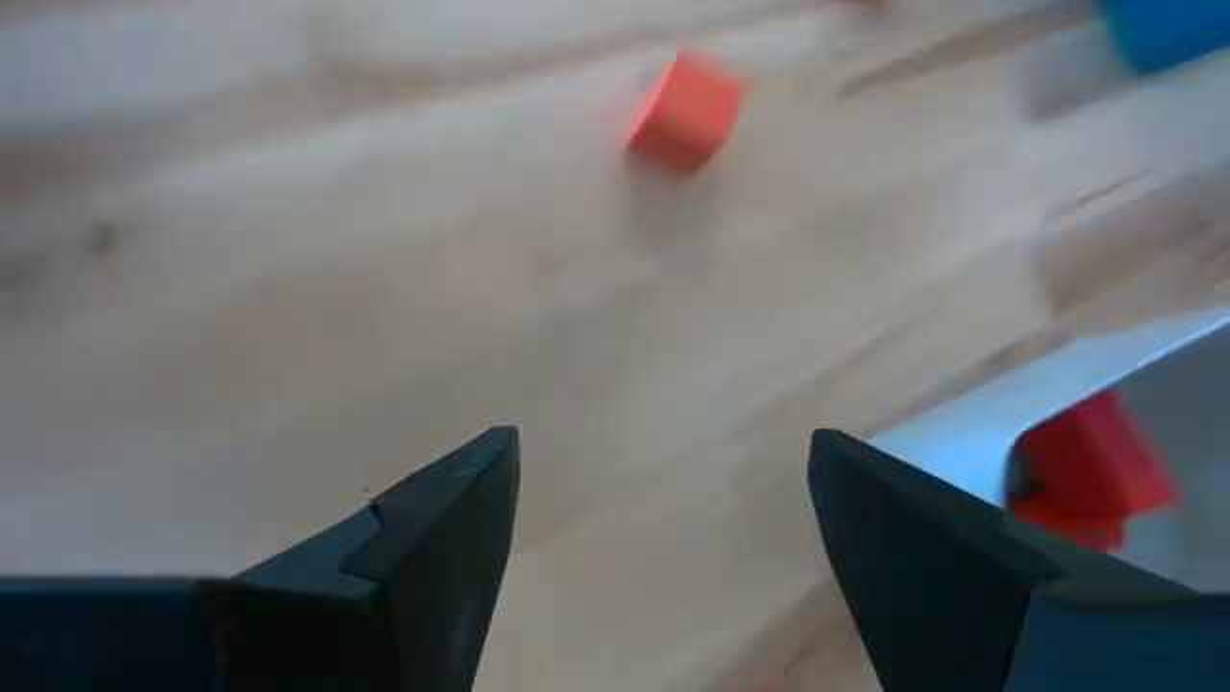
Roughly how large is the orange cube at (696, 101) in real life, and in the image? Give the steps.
Actual span ≈ 4.0 cm
Endpoints: (662, 164), (717, 65)
Span in the image = √((717 − 662)² + (164 − 65)²) = 113 px
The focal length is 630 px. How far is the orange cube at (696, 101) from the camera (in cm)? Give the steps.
Distance = focal length × actual span / span in the image = 630 × 4.0 / 113 = 22.3 cm
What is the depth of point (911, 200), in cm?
28.6
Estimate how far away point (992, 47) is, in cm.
31.7
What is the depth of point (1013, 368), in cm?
29.1
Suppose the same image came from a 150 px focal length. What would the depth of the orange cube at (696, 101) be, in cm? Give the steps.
Distance = focal length × actual span / span in the image = 150 × 4.0 / 113 = 5.3 cm
